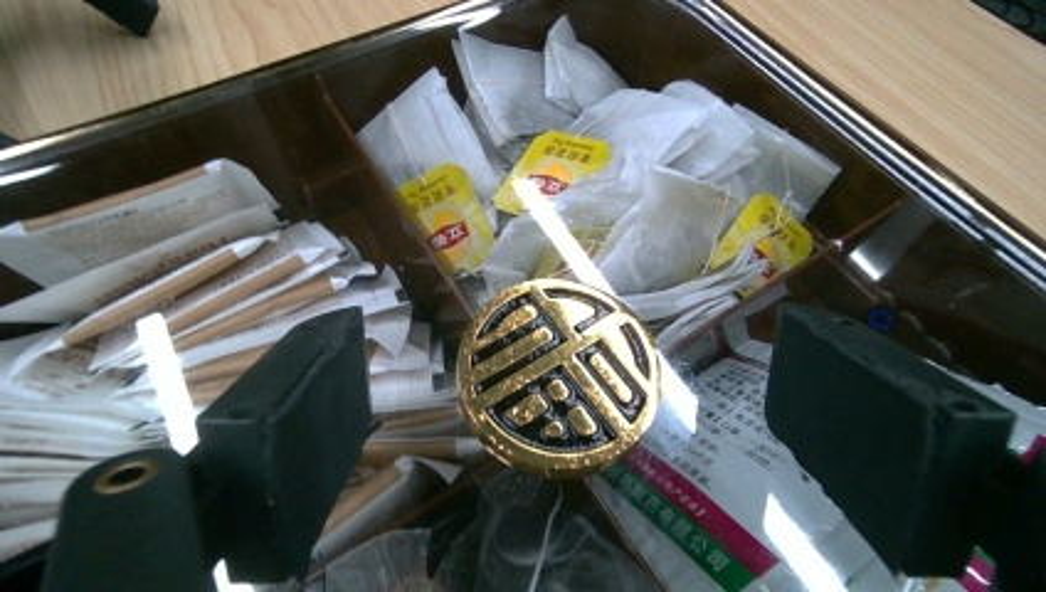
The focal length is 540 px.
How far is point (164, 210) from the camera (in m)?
0.14
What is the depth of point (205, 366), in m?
0.13
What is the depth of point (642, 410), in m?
0.08
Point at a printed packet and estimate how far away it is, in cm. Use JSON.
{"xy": [726, 494], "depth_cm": 12.1}
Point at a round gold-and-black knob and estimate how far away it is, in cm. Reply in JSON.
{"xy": [561, 376], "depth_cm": 8.5}
